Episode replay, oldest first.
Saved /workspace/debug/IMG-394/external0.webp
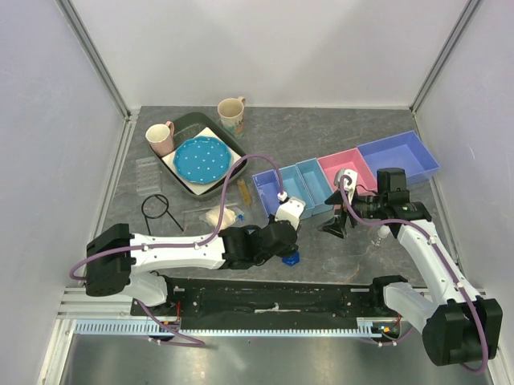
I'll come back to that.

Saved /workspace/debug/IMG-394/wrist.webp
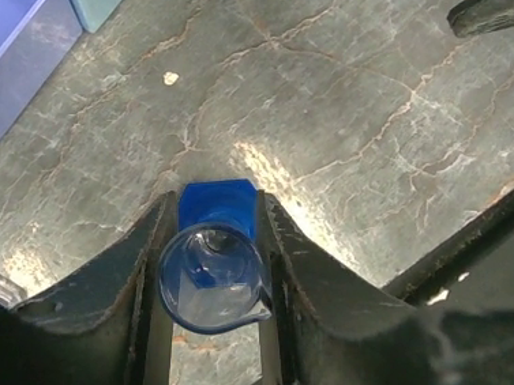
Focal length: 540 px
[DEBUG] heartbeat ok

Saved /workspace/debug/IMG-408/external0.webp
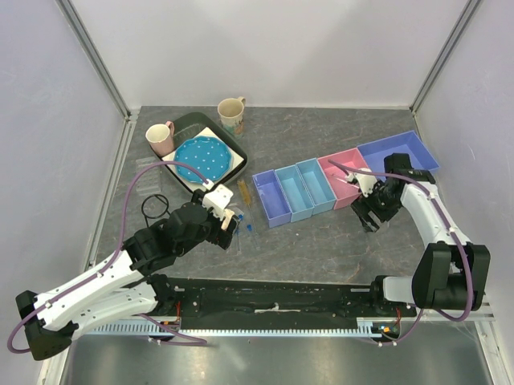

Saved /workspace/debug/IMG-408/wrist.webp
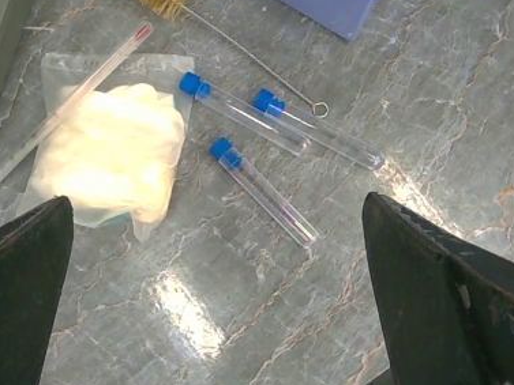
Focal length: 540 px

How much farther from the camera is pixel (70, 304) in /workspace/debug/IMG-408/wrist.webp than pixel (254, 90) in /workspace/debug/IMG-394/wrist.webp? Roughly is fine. 5 centimeters
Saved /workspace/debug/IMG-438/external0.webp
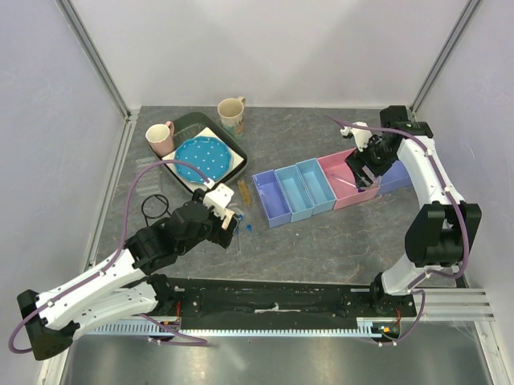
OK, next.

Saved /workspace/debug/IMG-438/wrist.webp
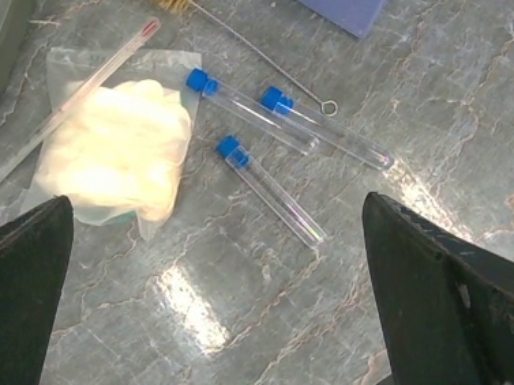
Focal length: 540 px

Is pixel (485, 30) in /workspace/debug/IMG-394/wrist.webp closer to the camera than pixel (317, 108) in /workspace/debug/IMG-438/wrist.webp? yes
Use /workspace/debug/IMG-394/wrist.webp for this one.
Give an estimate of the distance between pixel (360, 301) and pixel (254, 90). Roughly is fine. 20 centimeters
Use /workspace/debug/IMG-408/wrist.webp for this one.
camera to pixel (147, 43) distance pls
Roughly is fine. 33 centimeters
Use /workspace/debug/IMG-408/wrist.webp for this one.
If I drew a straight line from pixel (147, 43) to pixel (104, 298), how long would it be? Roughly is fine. 16 centimeters
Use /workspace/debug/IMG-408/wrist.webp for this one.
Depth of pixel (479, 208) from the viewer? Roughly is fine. 32 centimeters
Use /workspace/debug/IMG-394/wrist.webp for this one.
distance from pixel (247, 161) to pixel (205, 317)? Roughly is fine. 18 centimeters
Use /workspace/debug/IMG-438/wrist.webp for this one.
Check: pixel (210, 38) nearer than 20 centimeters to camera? no
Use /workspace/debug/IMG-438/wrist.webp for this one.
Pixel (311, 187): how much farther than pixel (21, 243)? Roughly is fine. 21 centimeters
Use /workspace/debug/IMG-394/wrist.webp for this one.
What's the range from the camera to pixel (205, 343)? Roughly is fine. 27 centimeters
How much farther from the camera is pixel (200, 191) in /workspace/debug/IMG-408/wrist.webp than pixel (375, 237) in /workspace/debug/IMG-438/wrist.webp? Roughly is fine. 18 centimeters
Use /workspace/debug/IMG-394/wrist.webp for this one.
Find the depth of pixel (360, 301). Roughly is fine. 8 centimeters
